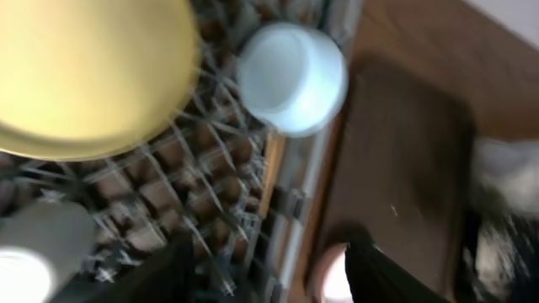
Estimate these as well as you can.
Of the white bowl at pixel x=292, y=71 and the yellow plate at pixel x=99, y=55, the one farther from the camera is the white bowl.
